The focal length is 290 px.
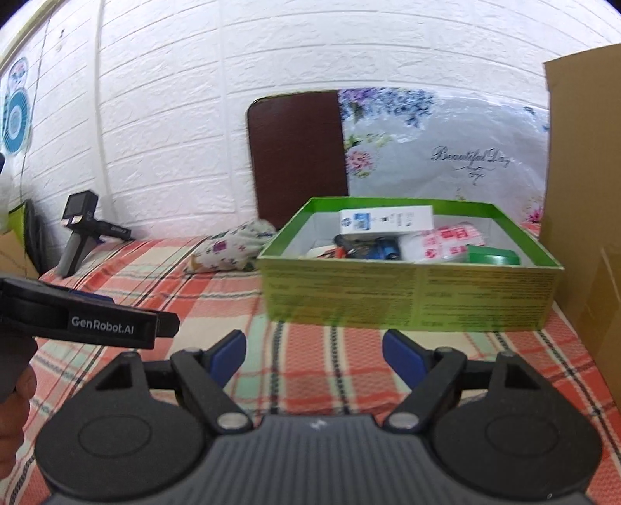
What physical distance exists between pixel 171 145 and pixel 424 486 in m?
0.60

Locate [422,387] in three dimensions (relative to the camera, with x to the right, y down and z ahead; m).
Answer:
(0.028, 0.032, 0.068)

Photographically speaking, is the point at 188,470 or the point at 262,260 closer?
the point at 188,470

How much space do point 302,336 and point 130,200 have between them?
20.79 inches

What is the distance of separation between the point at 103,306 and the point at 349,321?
19.3 centimetres

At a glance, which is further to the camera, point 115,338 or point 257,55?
point 257,55

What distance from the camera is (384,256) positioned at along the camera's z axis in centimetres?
33.4

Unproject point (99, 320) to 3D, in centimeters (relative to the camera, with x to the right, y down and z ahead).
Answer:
(-9.1, 2.2, 9.3)

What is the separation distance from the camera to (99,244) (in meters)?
0.53

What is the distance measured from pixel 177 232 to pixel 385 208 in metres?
0.43

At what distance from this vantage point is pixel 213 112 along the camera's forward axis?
44.7cm

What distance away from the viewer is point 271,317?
26.2cm

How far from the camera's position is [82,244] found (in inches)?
16.98

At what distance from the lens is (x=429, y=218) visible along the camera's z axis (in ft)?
1.04

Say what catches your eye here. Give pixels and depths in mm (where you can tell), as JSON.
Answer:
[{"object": "floral cloth pouch", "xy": [233, 249], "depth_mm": 342}, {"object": "green box", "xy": [408, 299], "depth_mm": 223}, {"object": "tall cardboard sheet", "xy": [582, 187]}, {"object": "green block", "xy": [493, 258]}, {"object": "stand", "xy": [79, 229], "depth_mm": 417}, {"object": "red-and-white packet", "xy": [443, 243], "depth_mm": 280}]

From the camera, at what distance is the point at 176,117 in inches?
17.66

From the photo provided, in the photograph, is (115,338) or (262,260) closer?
(115,338)

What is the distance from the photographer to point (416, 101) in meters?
0.41
